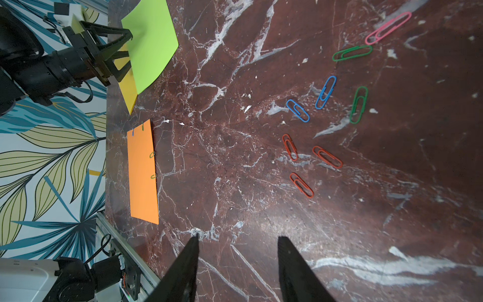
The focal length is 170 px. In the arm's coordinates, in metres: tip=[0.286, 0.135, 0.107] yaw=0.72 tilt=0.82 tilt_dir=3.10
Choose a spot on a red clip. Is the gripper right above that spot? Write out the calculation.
Red clip: at (322, 150)
Going straight down, the gripper lands at: (297, 207)
Gap right in the image: about 0.026 m
Gap up in the image: about 0.054 m
Image right, in the arm's axes = (cos(yaw), sin(yaw)) = (cos(0.72), sin(0.72)) = (0.752, 0.659)
Image up, in the arm's axes = (-sin(yaw), cos(yaw)) = (-0.659, 0.752)
Move = gap right * image right + gap up * image up = 0.026 * (0.752, 0.659) + 0.054 * (-0.659, 0.752) = (-0.016, 0.058) m
Target = tip + move = (0.286, 0.135) + (-0.016, 0.058) = (0.270, 0.193) m
Length of the move = sqrt((-0.016)^2 + 0.058^2) = 0.060 m
Lined up (within 0.02 m)? 0.060 >= 0.02, so no
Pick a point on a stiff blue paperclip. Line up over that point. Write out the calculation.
Stiff blue paperclip: at (332, 77)
Going straight down, the gripper lands at: (297, 207)
Gap right in the image: about 0.036 m
Gap up in the image: about 0.115 m
Image right, in the arm's axes = (cos(yaw), sin(yaw)) = (cos(0.72), sin(0.72)) = (0.752, 0.659)
Image up, in the arm's axes = (-sin(yaw), cos(yaw)) = (-0.659, 0.752)
Move = gap right * image right + gap up * image up = 0.036 * (0.752, 0.659) + 0.115 * (-0.659, 0.752) = (-0.049, 0.110) m
Target = tip + move = (0.286, 0.135) + (-0.049, 0.110) = (0.237, 0.245) m
Length of the move = sqrt((-0.049)^2 + 0.110^2) = 0.120 m
Already lined up (within 0.02 m)? 0.120 >= 0.02, so no
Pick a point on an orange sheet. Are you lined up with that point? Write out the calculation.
Orange sheet: at (143, 194)
Going straight down, the gripper lands at: (297, 207)
Gap right in the image: about -0.364 m
Gap up in the image: about -0.032 m (as if seen from straight overhead; perspective puts the point's pixel above the landing spot)
Image right, in the arm's axes = (cos(yaw), sin(yaw)) = (cos(0.72), sin(0.72)) = (0.752, 0.659)
Image up, in the arm's axes = (-sin(yaw), cos(yaw)) = (-0.659, 0.752)
Move = gap right * image right + gap up * image up = -0.364 * (0.752, 0.659) + (-0.032) * (-0.659, 0.752) = (-0.253, -0.264) m
Target = tip + move = (0.286, 0.135) + (-0.253, -0.264) = (0.033, -0.129) m
Length of the move = sqrt((-0.253)^2 + (-0.264)^2) = 0.366 m
Lined up (within 0.02 m)? 0.366 >= 0.02, so no
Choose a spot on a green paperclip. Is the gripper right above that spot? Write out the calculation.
Green paperclip: at (354, 48)
Going straight down, the gripper lands at: (297, 207)
Gap right in the image: about 0.053 m
Gap up in the image: about 0.133 m
Image right, in the arm's axes = (cos(yaw), sin(yaw)) = (cos(0.72), sin(0.72)) = (0.752, 0.659)
Image up, in the arm's axes = (-sin(yaw), cos(yaw)) = (-0.659, 0.752)
Move = gap right * image right + gap up * image up = 0.053 * (0.752, 0.659) + 0.133 * (-0.659, 0.752) = (-0.048, 0.135) m
Target = tip + move = (0.286, 0.135) + (-0.048, 0.135) = (0.238, 0.270) m
Length of the move = sqrt((-0.048)^2 + 0.135^2) = 0.143 m
Lined up (within 0.02 m)? 0.143 >= 0.02, so no
